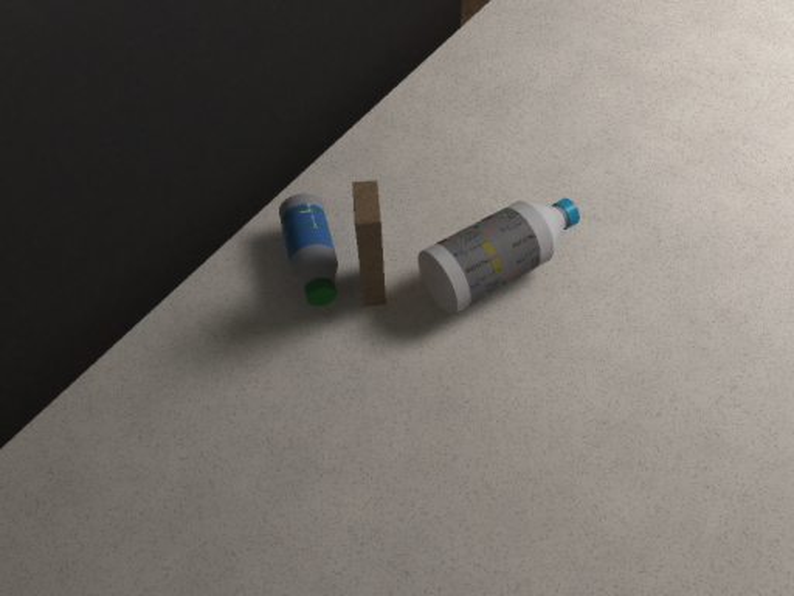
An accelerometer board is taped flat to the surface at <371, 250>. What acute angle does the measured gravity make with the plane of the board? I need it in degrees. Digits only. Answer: 0
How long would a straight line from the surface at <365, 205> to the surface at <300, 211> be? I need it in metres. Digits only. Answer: 0.129
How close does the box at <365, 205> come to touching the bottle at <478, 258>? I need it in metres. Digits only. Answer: 0.035
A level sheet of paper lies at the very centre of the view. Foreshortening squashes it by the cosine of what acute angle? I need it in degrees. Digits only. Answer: 33
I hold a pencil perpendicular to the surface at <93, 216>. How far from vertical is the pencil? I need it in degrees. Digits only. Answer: 90
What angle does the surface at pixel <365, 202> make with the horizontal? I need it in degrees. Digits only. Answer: 0
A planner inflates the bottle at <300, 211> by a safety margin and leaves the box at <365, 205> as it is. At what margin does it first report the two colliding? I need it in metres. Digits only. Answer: 0.023
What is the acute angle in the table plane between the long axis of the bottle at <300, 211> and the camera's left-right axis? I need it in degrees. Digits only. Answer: 75
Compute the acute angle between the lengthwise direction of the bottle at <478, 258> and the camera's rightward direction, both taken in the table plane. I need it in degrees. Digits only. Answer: 32
